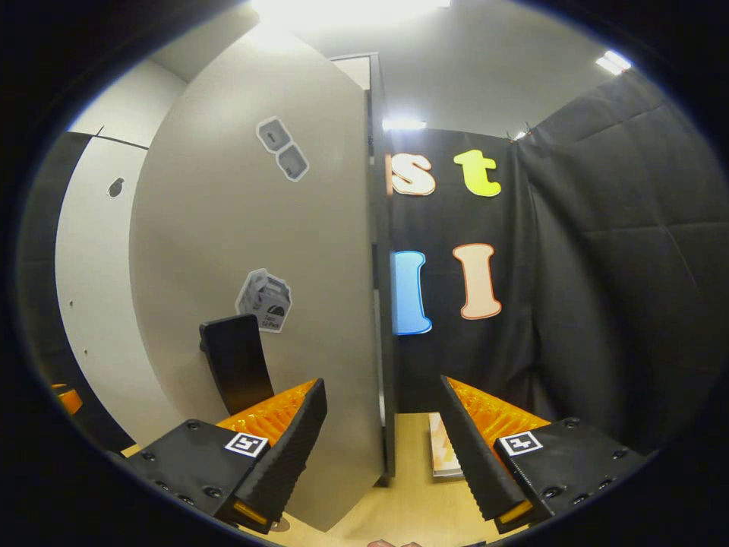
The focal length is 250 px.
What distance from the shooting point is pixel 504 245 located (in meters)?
0.814

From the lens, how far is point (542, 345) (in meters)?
0.684

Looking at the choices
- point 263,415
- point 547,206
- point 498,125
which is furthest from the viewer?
point 498,125

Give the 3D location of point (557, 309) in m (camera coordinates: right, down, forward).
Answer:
(0.681, 0.141, 0.640)

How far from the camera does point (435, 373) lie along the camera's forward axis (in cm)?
78.5

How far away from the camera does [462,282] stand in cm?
80.9

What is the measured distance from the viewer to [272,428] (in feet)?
0.270

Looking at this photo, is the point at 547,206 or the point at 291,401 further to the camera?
the point at 547,206

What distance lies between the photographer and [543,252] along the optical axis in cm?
73.2

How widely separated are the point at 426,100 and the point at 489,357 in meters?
1.381

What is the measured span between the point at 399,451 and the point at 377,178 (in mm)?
790

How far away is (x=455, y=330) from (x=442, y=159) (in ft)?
2.587

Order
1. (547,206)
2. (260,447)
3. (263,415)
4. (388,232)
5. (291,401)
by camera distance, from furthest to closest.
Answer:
1. (547,206)
2. (388,232)
3. (291,401)
4. (263,415)
5. (260,447)

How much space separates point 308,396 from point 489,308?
83.8 cm

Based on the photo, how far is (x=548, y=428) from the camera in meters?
0.056

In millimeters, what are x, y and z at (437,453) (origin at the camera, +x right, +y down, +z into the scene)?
(168, 497, 406)

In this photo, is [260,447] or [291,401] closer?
[260,447]

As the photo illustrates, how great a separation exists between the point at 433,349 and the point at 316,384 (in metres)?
0.746

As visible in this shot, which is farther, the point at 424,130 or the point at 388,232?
the point at 424,130

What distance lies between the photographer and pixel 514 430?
0.221 feet

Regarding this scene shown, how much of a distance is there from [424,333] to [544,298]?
0.489m

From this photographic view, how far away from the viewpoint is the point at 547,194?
0.689 meters

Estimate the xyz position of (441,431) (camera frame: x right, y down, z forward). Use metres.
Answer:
(0.202, 0.488, 0.497)
